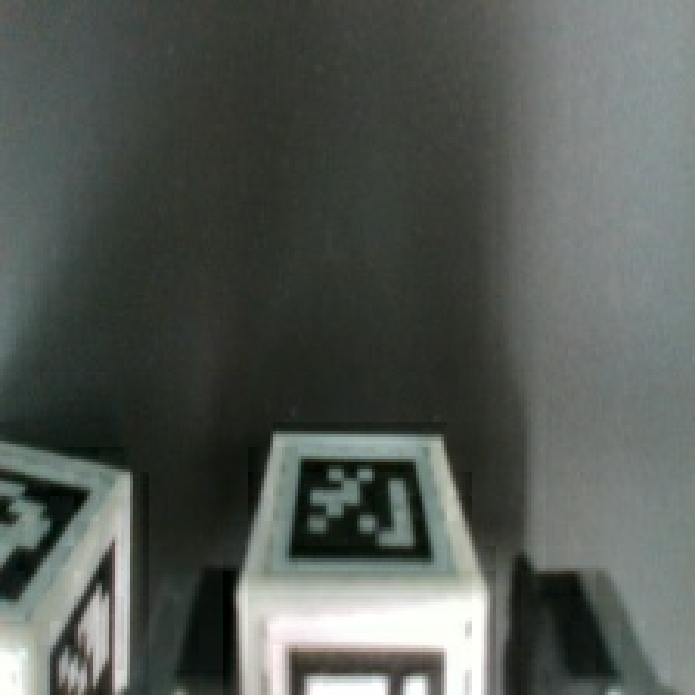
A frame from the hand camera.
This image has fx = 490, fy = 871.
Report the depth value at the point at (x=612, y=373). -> 8.7 cm
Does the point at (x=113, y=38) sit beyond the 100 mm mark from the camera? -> no
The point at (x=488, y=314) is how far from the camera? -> 8.5 cm
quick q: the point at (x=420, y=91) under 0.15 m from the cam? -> yes
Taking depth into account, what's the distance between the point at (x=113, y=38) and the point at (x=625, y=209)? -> 8.5 cm
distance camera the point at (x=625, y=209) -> 8.3 cm
